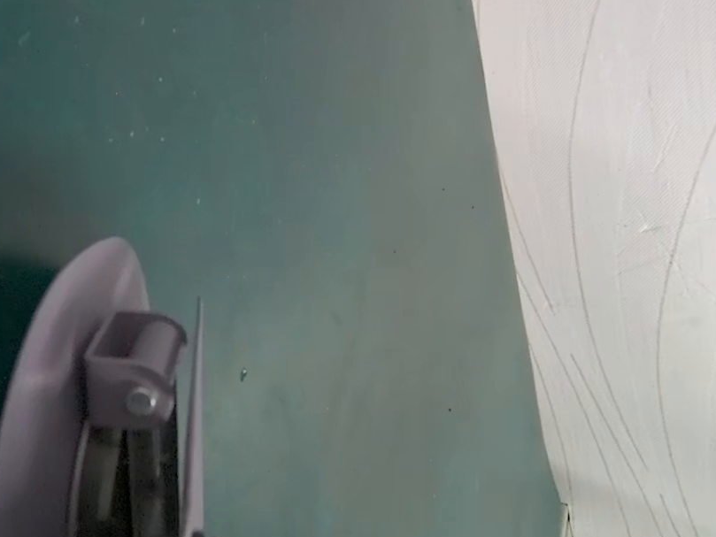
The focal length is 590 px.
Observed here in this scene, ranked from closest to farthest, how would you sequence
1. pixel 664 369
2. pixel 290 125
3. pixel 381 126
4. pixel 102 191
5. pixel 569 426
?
pixel 102 191, pixel 290 125, pixel 381 126, pixel 664 369, pixel 569 426

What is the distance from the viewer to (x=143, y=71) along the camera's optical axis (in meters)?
0.145

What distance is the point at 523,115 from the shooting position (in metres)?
0.566

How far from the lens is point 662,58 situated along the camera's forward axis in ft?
1.721

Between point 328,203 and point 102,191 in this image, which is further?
point 328,203

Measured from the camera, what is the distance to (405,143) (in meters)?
0.331

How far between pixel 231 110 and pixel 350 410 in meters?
0.124

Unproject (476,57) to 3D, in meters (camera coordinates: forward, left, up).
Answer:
(0.492, -0.083, 0.152)

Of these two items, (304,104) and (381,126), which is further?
(381,126)

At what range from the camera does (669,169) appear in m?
0.555

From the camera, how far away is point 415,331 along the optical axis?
1.069 ft

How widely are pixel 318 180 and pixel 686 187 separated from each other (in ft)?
1.364

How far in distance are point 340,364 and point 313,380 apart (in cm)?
2.2

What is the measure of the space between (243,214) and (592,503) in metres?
0.632

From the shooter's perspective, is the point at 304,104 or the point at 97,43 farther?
the point at 304,104

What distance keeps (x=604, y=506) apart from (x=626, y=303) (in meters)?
0.219

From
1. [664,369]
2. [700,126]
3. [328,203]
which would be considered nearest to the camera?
[328,203]

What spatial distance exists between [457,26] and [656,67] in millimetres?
174

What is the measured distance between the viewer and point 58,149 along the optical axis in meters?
0.119

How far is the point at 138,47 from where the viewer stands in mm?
144

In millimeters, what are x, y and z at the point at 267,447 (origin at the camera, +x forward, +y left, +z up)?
(192, 30, -53)

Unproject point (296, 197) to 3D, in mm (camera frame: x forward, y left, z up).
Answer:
(218, 24, 24)

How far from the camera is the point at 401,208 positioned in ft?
1.042
